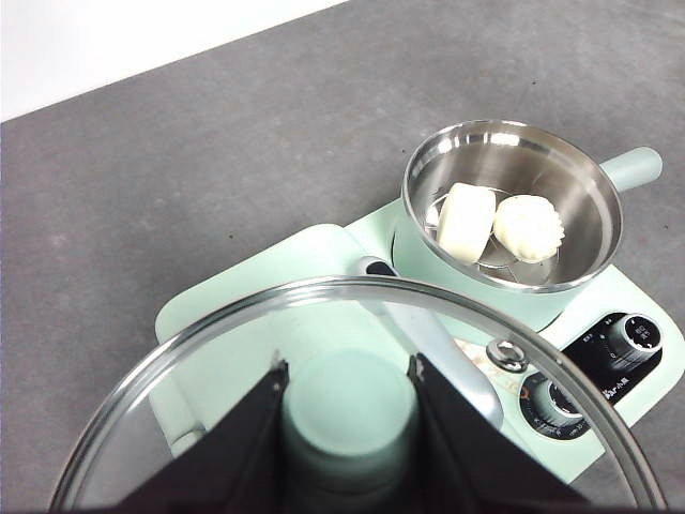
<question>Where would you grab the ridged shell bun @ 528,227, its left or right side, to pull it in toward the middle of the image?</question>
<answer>Left</answer>
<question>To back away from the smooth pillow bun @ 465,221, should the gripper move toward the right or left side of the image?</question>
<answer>Left</answer>
